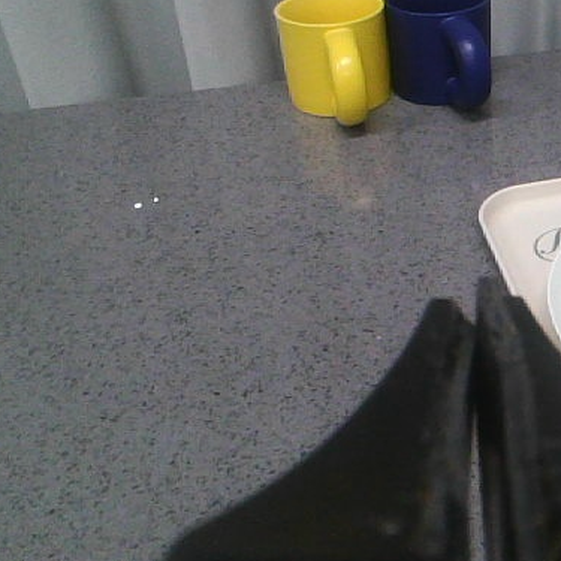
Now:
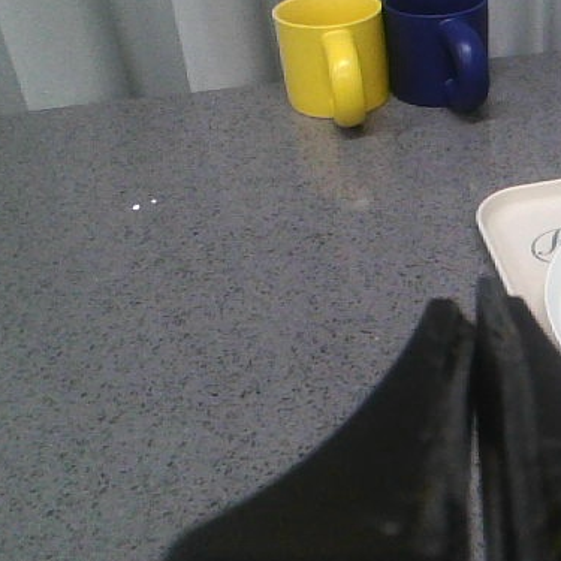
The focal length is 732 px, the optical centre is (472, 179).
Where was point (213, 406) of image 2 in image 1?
[215, 405]
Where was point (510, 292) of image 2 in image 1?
[513, 291]
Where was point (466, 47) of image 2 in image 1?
[468, 45]
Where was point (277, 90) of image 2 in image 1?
[279, 88]
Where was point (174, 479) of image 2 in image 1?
[176, 478]
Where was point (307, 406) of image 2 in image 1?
[309, 404]
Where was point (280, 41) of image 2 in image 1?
[282, 39]
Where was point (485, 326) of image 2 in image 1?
on the gripper
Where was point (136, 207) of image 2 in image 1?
[138, 205]
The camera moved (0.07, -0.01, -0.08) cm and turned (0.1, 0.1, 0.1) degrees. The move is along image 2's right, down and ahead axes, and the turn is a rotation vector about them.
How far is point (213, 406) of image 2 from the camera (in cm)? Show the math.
In image 1: (215, 405)
Lens distortion: small
With the camera's turn undone = (215, 405) rotated by (-0.1, -0.1, -0.1) degrees = (214, 407)
Parallax in x = 214 - 213 = 1 px, too small to triangulate
Depth ≈ 35.5 cm
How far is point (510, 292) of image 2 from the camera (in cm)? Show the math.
In image 1: (513, 291)
Lens distortion: small
With the camera's turn undone = (513, 291) rotated by (-0.1, -0.1, -0.1) degrees = (512, 292)
Parallax in x = 512 - 510 = 2 px, too small to triangulate
Depth ≈ 40.6 cm
